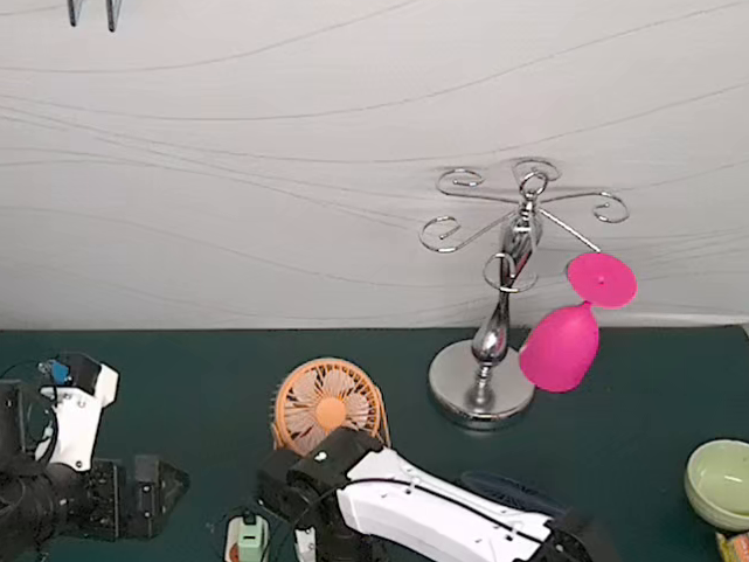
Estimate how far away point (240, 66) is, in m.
0.973
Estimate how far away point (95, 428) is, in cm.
68.7
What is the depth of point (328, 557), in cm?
81.2
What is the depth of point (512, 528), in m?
0.634
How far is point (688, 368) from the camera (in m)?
1.211
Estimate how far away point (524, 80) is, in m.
0.980
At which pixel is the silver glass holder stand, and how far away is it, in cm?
(480, 383), 116.2 cm
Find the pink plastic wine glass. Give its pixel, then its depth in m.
(560, 348), 0.999 m
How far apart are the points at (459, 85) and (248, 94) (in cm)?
24.4
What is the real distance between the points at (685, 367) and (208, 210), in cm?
69.8
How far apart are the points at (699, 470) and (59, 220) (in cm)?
86.2
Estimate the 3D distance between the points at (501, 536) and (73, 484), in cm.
33.1
